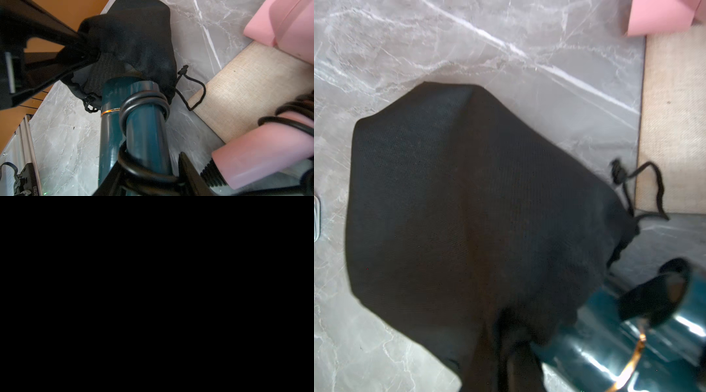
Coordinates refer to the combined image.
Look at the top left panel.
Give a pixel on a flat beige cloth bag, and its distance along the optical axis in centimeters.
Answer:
(246, 93), 14.2 centimeters

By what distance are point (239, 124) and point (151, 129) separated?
0.122m

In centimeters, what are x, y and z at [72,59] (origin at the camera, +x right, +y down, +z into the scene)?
(-7.8, -3.2, 10.6)

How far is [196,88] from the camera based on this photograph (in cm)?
17.7

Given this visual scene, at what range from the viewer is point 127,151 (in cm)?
7.5

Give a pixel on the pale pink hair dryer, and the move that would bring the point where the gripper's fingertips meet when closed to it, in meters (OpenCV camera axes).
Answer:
(254, 153), offset (0.089, -0.003, 0.002)

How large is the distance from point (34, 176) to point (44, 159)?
4.1 cm

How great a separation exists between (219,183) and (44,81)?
0.178 m

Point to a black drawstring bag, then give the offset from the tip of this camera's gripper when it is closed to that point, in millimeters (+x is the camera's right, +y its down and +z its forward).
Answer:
(135,42), offset (-18, -101, 16)

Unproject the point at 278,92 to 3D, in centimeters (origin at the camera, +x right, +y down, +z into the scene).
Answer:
(14.8, -0.3, 13.0)

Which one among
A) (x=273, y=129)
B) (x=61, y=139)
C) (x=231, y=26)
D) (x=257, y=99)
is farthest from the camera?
(x=61, y=139)

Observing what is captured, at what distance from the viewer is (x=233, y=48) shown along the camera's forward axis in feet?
0.560

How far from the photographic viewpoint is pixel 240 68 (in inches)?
6.06

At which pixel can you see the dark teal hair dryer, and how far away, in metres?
(144, 135), 0.075 metres

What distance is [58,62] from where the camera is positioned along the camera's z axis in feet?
0.329

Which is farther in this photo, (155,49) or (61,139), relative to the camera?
(61,139)

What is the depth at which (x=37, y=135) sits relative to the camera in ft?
1.135

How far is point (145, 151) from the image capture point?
71 millimetres

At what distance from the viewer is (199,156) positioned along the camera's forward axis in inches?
5.77

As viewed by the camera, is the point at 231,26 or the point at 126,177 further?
the point at 231,26
